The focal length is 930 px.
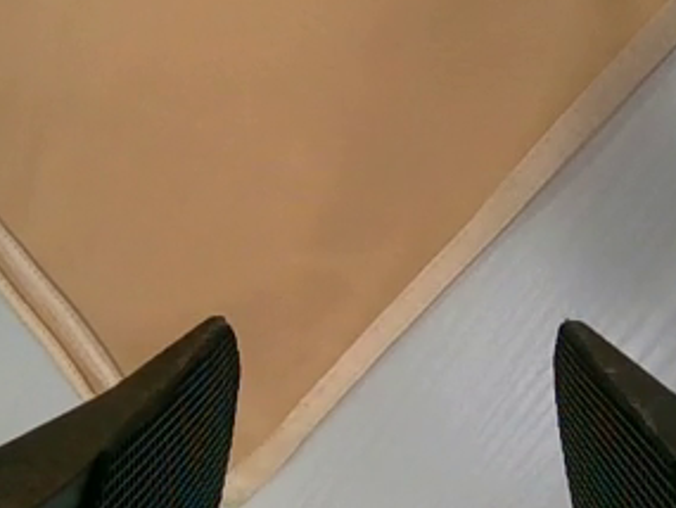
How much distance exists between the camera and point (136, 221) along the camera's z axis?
293 mm

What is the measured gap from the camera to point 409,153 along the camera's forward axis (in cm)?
24.5

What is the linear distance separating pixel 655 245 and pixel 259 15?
0.125 m

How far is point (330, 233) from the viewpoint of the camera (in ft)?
0.853

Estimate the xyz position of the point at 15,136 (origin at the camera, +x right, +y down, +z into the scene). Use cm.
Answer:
(-10.6, -3.9, 31.3)

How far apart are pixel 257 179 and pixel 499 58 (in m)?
0.079

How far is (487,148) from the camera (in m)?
0.235

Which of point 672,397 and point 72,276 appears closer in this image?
point 672,397

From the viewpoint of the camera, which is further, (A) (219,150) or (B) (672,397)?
(A) (219,150)

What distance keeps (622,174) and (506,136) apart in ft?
0.100

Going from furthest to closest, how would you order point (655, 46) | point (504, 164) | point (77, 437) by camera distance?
point (504, 164) → point (655, 46) → point (77, 437)

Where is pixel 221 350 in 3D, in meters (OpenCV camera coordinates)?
(-0.017, 0.014, 0.138)

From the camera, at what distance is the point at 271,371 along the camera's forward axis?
278 millimetres

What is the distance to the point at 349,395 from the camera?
0.884 ft

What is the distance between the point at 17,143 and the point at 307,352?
0.124m

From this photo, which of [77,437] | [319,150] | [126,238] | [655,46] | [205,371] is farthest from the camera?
[126,238]

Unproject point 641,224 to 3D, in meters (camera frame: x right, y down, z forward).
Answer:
(0.074, -0.007, 0.222)

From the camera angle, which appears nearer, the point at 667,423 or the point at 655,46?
the point at 667,423

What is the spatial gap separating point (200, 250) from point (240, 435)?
2.27 inches

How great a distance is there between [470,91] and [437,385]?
0.264 ft

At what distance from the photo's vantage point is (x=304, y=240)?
0.868ft

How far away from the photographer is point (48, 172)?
1.011 ft

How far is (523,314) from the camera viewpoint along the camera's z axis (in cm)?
24.1
